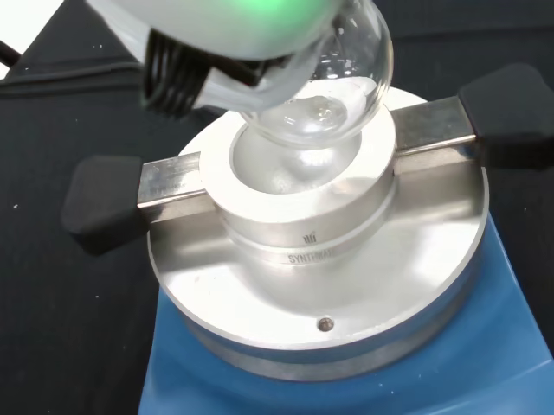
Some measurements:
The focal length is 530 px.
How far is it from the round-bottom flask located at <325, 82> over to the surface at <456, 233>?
My estimate is 3.2 in.
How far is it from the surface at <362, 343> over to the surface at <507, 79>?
My estimate is 4.6 in.
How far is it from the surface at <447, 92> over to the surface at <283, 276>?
My estimate is 9.4 in.
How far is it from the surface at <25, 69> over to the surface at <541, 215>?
My estimate is 18.5 in.
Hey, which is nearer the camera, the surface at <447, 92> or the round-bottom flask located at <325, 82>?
I'd say the round-bottom flask located at <325, 82>.
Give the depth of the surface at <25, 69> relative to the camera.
About 20.4 in.
